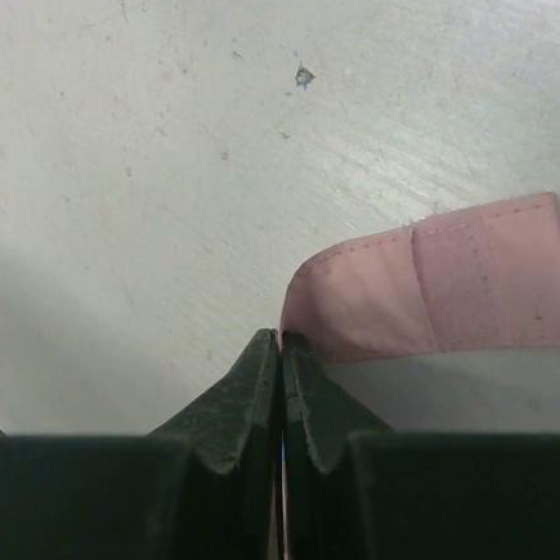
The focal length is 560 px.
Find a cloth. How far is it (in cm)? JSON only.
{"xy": [456, 282], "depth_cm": 12.0}
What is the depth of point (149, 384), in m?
0.20
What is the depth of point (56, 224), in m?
0.20
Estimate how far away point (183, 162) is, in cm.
15.7
